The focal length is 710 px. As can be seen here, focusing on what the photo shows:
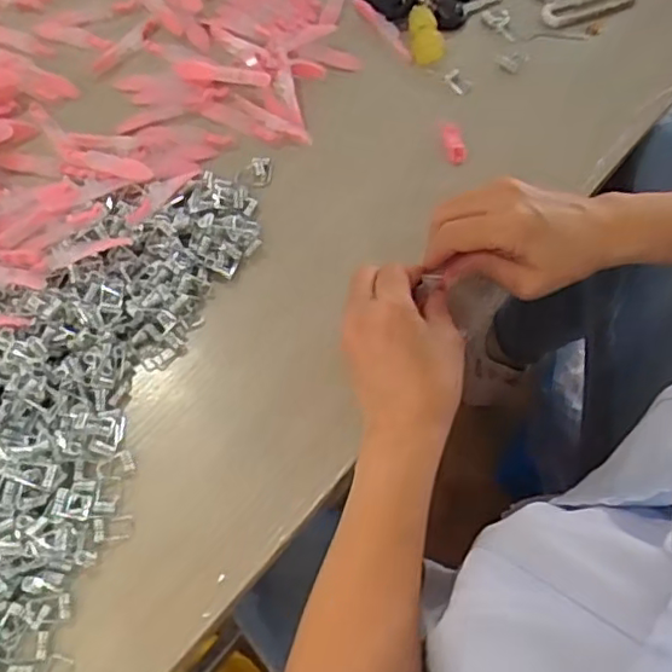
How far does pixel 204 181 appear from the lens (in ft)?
1.683

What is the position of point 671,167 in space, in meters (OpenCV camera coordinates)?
(0.250, -0.126, 0.528)

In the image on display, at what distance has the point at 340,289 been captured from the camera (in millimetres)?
491

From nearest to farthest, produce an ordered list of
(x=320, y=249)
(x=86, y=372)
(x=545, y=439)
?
(x=86, y=372) → (x=320, y=249) → (x=545, y=439)

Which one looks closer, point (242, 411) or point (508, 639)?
point (508, 639)

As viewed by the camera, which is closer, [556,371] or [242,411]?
[242,411]

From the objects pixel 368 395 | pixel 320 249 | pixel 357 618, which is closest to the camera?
pixel 357 618

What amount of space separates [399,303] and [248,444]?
13.4cm

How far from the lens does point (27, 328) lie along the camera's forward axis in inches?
17.52

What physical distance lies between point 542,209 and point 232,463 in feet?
0.783

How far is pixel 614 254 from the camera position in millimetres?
426

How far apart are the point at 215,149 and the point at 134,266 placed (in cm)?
11.9

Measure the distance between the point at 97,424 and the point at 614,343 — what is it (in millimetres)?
387

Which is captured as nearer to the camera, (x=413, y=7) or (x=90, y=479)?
(x=90, y=479)

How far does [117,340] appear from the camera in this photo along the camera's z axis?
18.06 inches

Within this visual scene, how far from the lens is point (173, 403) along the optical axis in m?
0.447

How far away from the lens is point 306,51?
0.566 meters

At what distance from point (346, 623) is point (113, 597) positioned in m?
0.138

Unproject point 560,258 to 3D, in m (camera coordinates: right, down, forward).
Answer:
(0.132, -0.046, 0.419)

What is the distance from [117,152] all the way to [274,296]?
0.176m

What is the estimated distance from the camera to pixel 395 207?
52.0cm

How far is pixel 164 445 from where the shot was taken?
43.6cm

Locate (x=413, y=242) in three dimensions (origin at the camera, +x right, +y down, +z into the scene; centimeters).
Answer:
(5.6, -6.8, 51.3)
